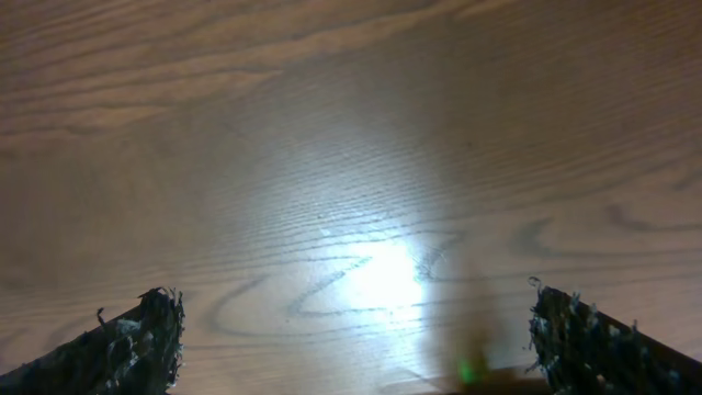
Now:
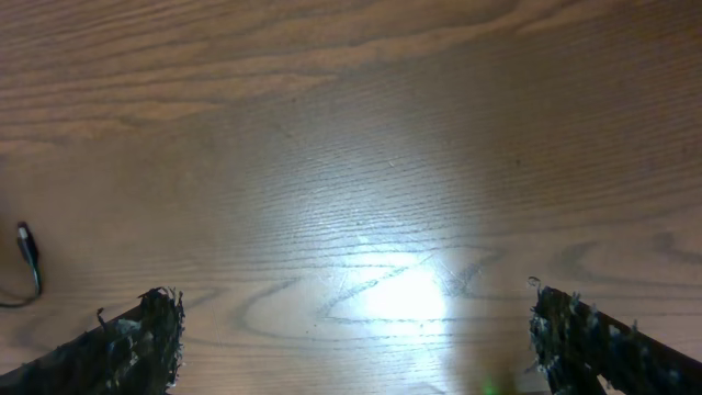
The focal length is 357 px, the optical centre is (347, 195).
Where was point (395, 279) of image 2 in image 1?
[361, 269]
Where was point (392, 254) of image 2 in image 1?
[355, 244]
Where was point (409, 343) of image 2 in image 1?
[381, 331]
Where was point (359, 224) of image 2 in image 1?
[320, 217]
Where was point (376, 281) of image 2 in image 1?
[343, 273]
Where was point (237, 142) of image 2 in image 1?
[190, 144]
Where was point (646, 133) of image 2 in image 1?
[588, 109]
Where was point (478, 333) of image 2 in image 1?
[447, 315]
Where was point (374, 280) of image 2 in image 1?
[341, 272]
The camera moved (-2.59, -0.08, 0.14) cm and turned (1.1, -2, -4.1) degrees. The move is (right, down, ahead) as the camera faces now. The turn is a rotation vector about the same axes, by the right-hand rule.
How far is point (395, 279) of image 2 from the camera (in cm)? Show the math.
Same point in image 1: (361, 269)
Lens distortion: small
Corrected for the turn = (361, 269) rotated by (-1.1, 2, 4.1) degrees = (368, 278)
Parallax in x = 368 - 395 = -27 px
Pixels from centre = 368 - 347 = 21 px
Depth = (focal length * move right - pixels from centre * move ahead) / parallax = (357 * (-2.59) - 21 * 0.14) / (-27) = (-924.63 - 2.94) / (-27) = -927.57 / (-27) = 34.4 cm
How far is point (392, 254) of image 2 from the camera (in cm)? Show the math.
Same point in image 1: (355, 244)
Lens distortion: small
Corrected for the turn = (355, 244) rotated by (-1.1, 2, 4.1) degrees = (364, 252)
Parallax in x = 364 - 392 = -28 px
Pixels from centre = 364 - 347 = 17 px
Depth = (focal length * move right - pixels from centre * move ahead) / parallax = (357 * (-2.59) - 17 * 0.14) / (-28) = (-924.63 - 2.38) / (-28) = -927.01 / (-28) = 33.1 cm
